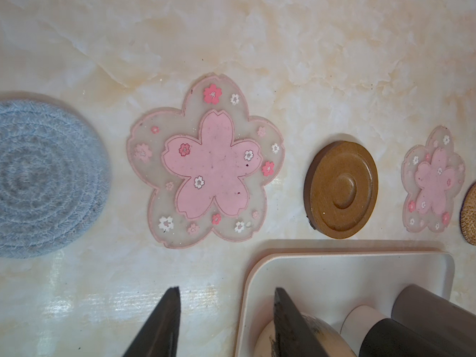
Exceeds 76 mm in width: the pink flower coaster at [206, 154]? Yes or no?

yes

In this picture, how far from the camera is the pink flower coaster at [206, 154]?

227 mm

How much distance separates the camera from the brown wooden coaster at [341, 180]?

286 mm

